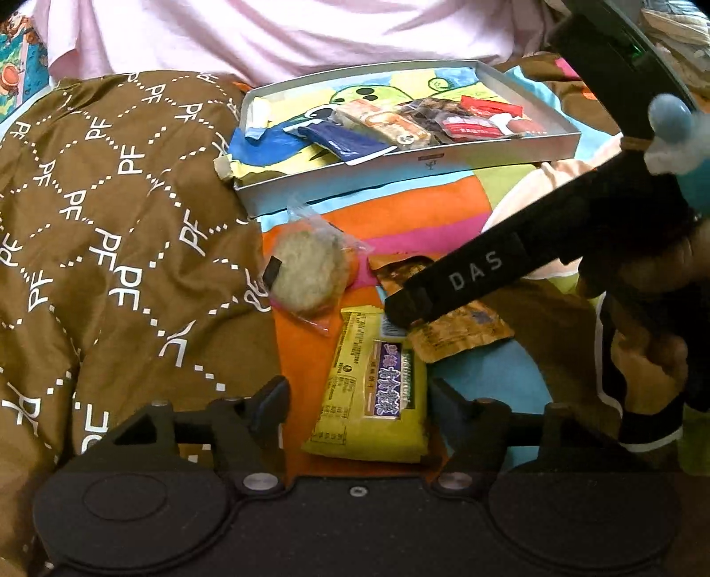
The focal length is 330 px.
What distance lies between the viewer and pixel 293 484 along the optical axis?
0.193 ft

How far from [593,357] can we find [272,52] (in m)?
0.57

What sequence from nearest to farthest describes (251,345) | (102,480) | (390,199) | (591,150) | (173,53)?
(102,480) < (251,345) < (390,199) < (591,150) < (173,53)

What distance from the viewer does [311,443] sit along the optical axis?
5.32 inches

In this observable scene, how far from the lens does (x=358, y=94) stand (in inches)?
15.46

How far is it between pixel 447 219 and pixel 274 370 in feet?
0.62

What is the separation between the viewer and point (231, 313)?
18.9cm

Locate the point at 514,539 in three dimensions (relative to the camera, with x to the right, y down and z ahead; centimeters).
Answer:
(2.6, 3.9, 4.1)

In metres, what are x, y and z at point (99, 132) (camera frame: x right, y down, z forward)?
(-0.271, -0.182, 0.229)

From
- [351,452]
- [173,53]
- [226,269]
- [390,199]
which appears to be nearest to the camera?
[351,452]

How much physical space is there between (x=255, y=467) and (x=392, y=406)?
91 mm

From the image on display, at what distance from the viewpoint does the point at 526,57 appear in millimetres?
404

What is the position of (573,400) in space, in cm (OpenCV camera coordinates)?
(10.9, 4.8, 13.9)

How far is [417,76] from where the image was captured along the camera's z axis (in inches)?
15.87

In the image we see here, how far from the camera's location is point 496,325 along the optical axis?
17.6 centimetres

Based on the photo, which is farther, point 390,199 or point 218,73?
point 218,73

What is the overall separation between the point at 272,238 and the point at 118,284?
0.419 feet

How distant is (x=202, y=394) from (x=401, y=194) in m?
0.22

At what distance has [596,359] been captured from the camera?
6.03 inches

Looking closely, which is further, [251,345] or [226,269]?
[226,269]

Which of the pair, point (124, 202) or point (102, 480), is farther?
point (124, 202)

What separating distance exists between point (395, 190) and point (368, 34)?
36.1cm

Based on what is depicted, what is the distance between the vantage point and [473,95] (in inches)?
14.86
